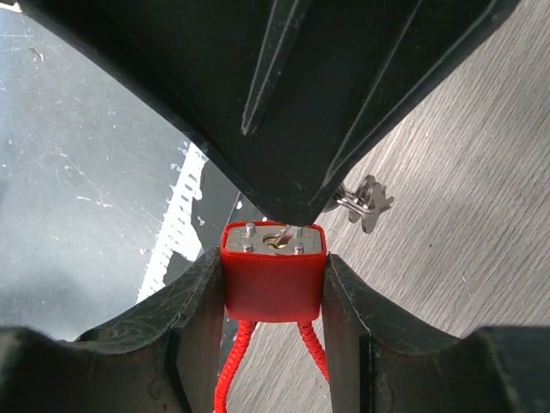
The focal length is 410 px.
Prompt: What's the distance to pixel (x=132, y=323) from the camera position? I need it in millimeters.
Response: Close to 82 millimeters.

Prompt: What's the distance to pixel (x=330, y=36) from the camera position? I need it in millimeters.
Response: Close to 64 millimeters.

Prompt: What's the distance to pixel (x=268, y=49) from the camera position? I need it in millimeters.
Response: Close to 65 millimeters.

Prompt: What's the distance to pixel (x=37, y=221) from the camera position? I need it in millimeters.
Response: Close to 512 millimeters.

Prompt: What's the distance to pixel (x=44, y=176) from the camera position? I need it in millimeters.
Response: Close to 493 millimeters.

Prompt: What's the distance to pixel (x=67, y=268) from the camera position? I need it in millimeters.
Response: Close to 496 millimeters.

